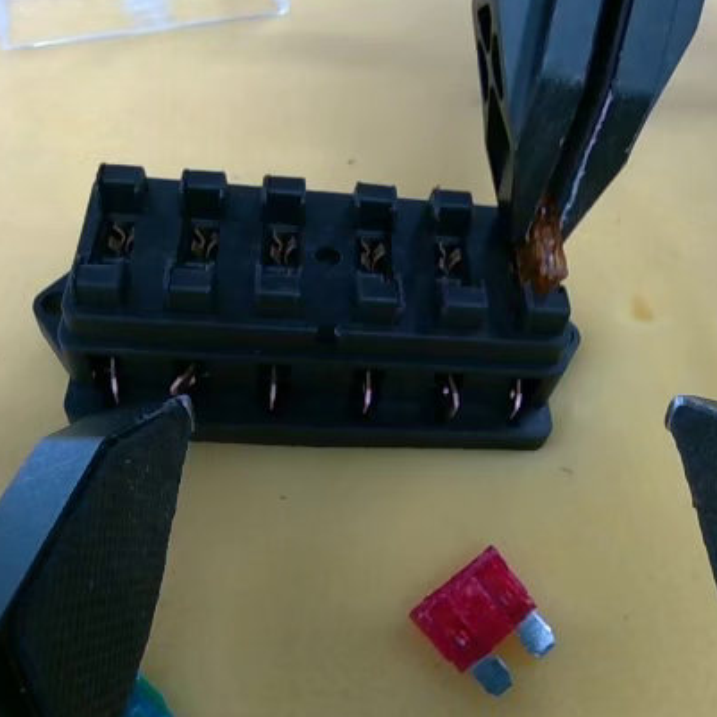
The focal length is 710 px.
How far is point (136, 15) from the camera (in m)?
0.236
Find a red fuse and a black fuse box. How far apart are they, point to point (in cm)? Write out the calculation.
Red fuse: pixel (480, 605), depth ≈ 12.2 cm
Black fuse box: pixel (317, 319), depth ≈ 13.2 cm
Gap in the image plane ≈ 5.8 cm
Depth gap = 13.2 - 12.2 = 1.0 cm
Distance = √(gap in the image plane² + depth gap²) = √(5.8² + 1.0²) = 5.9 cm
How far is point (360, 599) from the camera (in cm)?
12.7
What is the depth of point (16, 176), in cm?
19.1
